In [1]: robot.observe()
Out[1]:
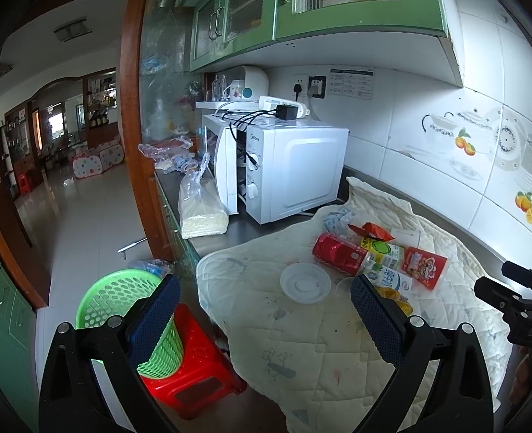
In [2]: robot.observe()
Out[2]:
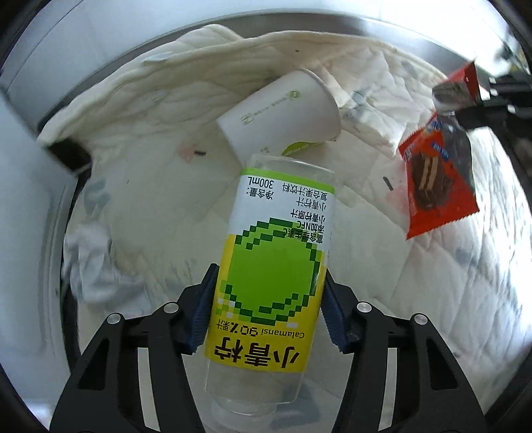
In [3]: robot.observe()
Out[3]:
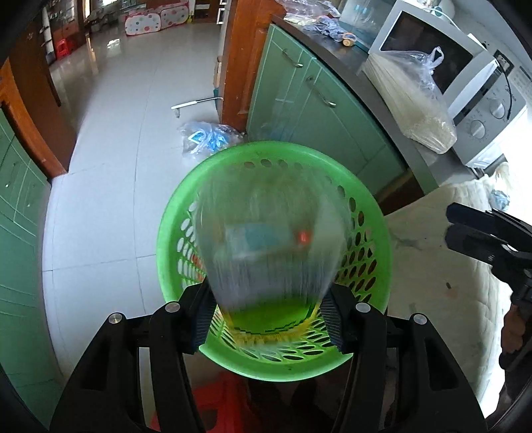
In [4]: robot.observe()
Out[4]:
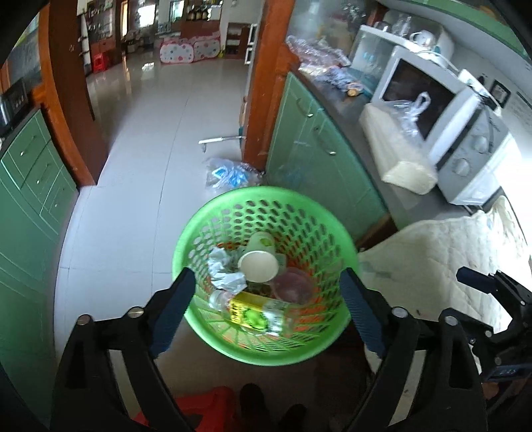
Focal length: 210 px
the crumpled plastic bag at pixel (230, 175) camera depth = 1113 mm.
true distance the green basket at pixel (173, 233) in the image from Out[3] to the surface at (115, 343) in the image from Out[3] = 144 mm.
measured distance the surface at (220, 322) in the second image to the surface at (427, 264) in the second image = 165 mm.
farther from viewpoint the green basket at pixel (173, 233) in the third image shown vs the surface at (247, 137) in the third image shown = The surface at (247, 137) in the third image shown.
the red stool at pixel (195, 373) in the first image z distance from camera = 462 mm.
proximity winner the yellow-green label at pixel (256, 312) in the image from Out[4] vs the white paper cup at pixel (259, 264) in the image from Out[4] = The yellow-green label.
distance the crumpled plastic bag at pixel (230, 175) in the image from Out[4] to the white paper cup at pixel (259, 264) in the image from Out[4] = 846 mm.
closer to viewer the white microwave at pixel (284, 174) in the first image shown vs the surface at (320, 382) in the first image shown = The surface at (320, 382) in the first image shown.
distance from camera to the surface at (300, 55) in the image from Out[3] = 452 mm.
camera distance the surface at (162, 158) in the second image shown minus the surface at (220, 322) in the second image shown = 100 mm.
